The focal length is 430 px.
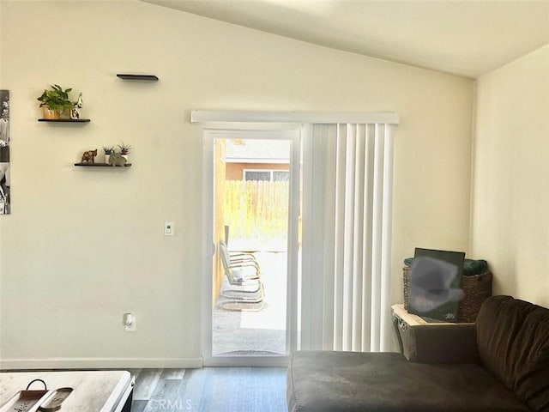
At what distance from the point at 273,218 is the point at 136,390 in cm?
157

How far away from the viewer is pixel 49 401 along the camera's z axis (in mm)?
1852

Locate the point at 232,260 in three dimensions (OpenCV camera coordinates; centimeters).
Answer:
(-34, 43, 340)

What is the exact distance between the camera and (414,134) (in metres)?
3.29

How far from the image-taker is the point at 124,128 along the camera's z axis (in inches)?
129

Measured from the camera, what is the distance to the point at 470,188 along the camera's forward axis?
10.8ft

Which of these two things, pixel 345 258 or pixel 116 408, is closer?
pixel 116 408

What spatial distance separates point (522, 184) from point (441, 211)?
0.80m

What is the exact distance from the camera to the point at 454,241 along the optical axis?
3.31 m

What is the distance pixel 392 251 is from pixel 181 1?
242 centimetres

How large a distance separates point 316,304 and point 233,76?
1861 mm

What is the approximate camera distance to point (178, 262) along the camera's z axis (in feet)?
11.0

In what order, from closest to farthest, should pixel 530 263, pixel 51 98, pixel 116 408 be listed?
pixel 116 408
pixel 530 263
pixel 51 98

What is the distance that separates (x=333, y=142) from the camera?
3264 millimetres

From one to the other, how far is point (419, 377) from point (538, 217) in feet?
3.66

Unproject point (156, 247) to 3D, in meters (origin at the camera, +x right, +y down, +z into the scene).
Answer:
(-0.92, 0.32, 3.33)

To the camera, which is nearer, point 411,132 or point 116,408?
point 116,408

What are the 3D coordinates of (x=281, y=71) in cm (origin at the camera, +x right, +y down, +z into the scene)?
(6, -103, 327)

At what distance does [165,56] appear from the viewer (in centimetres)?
326

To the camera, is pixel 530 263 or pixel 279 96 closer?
pixel 530 263

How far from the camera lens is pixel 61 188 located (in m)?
3.29

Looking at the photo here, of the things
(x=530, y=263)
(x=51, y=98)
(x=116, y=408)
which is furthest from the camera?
(x=51, y=98)

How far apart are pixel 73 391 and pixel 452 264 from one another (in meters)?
2.31
